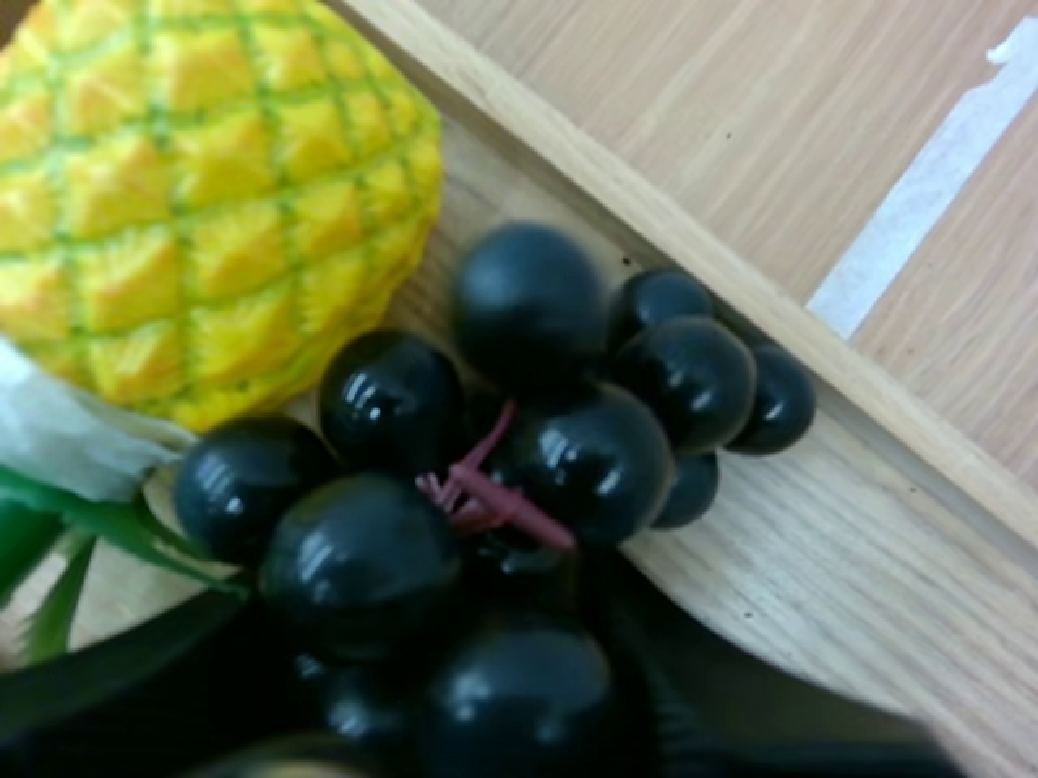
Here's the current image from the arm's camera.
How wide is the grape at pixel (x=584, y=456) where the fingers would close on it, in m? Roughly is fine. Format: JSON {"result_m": 0.02}
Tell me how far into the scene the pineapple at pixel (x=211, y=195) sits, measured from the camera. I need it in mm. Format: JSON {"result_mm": 77}
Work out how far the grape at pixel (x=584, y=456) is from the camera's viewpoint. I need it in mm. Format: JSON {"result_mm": 78}
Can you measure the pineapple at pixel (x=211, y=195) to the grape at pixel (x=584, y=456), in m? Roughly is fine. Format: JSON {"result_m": 0.06}
